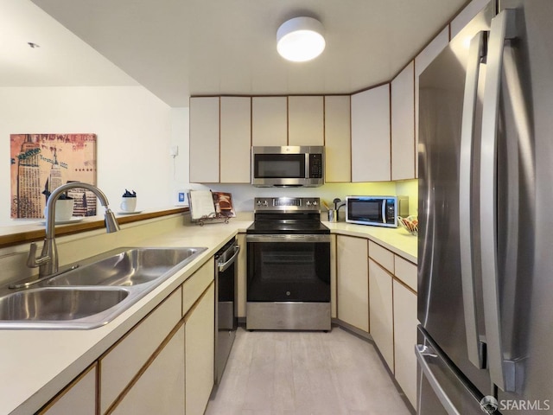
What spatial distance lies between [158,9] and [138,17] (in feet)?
0.50

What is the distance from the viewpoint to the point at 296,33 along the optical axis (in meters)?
1.38

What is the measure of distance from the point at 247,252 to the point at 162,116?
6.64ft

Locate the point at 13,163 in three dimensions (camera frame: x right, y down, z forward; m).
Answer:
(-3.06, -0.51, 2.89)

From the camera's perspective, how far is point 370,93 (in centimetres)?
227

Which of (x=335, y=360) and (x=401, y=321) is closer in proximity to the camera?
(x=401, y=321)

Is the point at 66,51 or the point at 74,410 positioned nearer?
the point at 74,410

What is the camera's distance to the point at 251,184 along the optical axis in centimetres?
264

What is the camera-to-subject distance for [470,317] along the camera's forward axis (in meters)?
0.59

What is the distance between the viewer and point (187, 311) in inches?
40.5

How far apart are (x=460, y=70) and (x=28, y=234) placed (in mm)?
1529

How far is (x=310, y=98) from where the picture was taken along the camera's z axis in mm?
2414

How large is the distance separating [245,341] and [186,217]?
4.08 feet

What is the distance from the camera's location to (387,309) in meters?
1.59

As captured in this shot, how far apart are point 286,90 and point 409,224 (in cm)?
159

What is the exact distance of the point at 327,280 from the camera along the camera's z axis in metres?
2.07

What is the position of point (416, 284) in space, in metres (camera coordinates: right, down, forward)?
(0.69, 0.38, 1.22)

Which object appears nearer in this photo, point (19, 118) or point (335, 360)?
point (335, 360)

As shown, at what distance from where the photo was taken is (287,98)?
2418 millimetres

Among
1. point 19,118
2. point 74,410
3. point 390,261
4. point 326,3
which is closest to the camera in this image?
point 74,410

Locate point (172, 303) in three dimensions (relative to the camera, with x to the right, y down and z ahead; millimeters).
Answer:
(-370, 342, 884)

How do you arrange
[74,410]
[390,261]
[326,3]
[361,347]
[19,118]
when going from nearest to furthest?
1. [74,410]
2. [326,3]
3. [390,261]
4. [361,347]
5. [19,118]

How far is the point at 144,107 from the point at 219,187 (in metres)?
1.34
